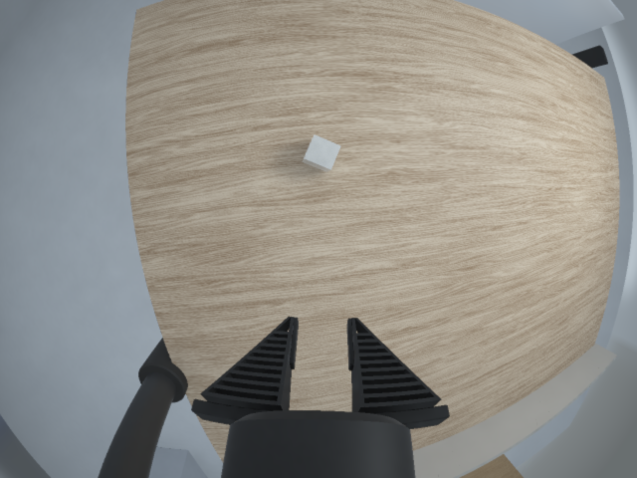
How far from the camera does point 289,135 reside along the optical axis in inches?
13.23

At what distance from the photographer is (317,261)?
370mm

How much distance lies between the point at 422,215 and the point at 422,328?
0.627 ft

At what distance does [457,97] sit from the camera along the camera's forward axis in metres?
0.356

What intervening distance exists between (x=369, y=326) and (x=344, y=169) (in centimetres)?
23.9

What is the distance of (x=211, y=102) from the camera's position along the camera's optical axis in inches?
12.31

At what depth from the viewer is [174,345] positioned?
0.362m

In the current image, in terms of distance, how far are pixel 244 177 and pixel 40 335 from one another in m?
2.245

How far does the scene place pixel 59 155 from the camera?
0.980m

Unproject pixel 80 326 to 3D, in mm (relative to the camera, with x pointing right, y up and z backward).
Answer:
(-1511, -552, -1158)

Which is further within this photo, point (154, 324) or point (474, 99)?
point (154, 324)

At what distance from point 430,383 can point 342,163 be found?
0.441 metres

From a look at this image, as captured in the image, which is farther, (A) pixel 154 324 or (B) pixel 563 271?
(A) pixel 154 324

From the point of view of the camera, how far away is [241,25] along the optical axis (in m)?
0.295

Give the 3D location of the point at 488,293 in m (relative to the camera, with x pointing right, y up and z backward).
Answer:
(0.318, -0.102, -0.426)

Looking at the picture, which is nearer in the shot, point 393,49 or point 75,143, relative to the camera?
point 393,49

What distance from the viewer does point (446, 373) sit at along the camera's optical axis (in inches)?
17.58

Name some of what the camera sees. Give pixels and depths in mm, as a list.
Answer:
- block (321,153): 313 mm
